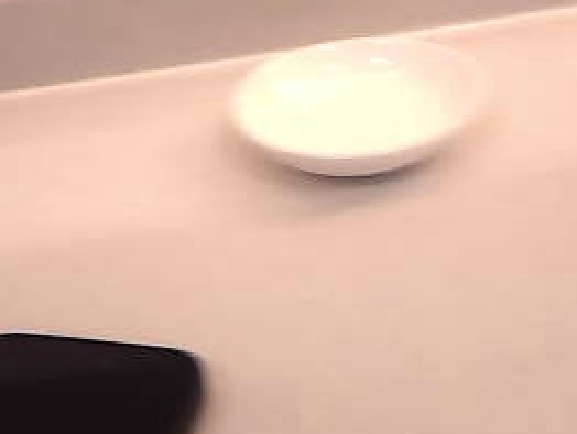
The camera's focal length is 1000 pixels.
Which object has the greater depth, the spot at pixel [562, 199] or the spot at pixel [379, 318]? -> Farther: the spot at pixel [562, 199]
Depth reading at the spot at pixel [269, 404]? -> 30.0 centimeters from the camera.
What is the depth value of the spot at pixel [177, 84]? -> Around 49.3 centimeters.
What's the distance from my viewpoint to the spot at pixel [199, 38]? -> I'd say 49.1 centimeters.
Is the separation between the spot at pixel [300, 203] and the camera under 20 centimeters? Write 1 for yes and 0 for no. -> 0
How far off is the spot at pixel [461, 432] from whoever took this picture? -> Roughly 28.5 centimeters.
